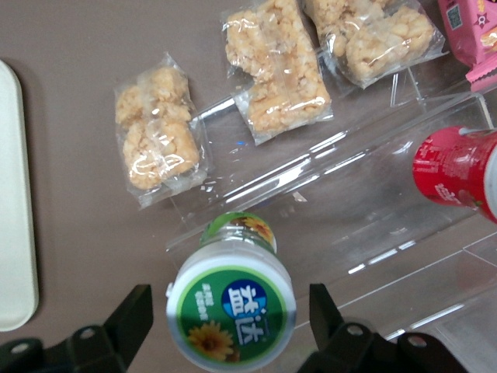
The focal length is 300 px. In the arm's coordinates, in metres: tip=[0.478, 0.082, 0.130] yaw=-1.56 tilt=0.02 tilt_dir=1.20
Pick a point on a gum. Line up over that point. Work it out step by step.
Gum: at (230, 308)
Where the gripper would land: (233, 289)
Offset right in the image ~ 0.002 m
Offset up in the image ~ 0.007 m (measured in the arm's xy plane; from this camera angle, the point appears below the landing spot)
Image right, in the arm's axes = (cos(yaw), sin(yaw)) = (cos(-1.56), sin(-1.56)) = (0.011, -1.000)
Image up, in the arm's axes = (-sin(yaw), cos(yaw)) = (1.000, 0.011)
Move = offset right * image right + offset up * image up = 0.002 * (0.011, -1.000) + 0.007 * (1.000, 0.011) = (0.007, -0.002) m
Goal = tip + move = (0.478, 0.082) + (0.007, -0.002) = (0.485, 0.080) m
Length of the move = sqrt(0.007**2 + (-0.002)**2) = 0.007 m
Lined up before moving (within 0.02 m)? 0.007 < 0.02, so yes
